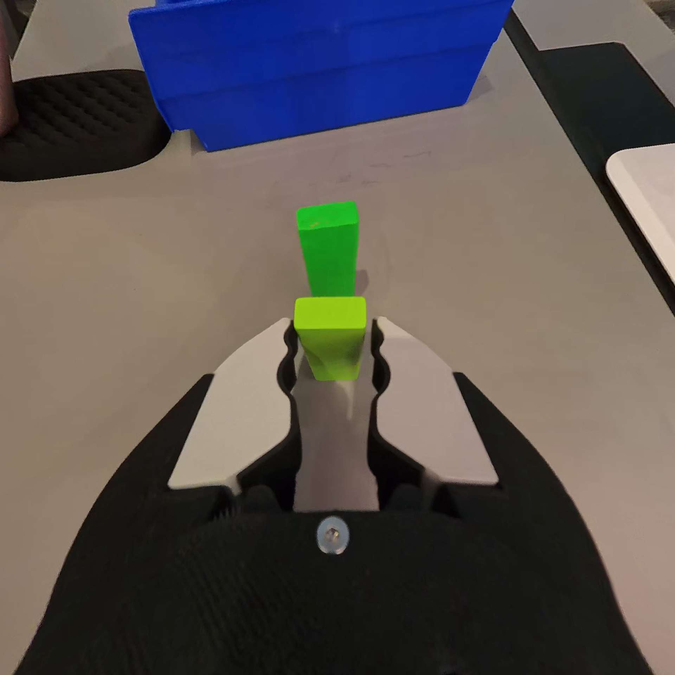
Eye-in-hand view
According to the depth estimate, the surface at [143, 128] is 0.265 m from the camera.
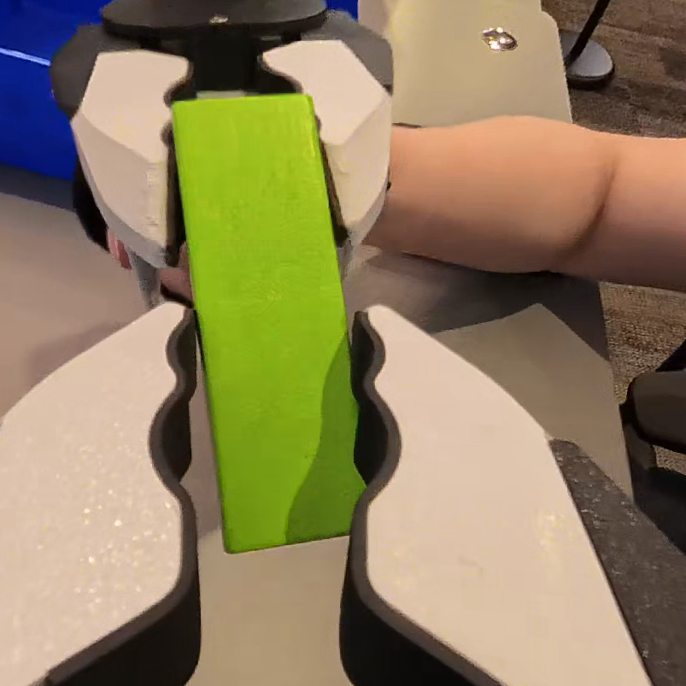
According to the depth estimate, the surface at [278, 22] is 0.211 m from the camera.
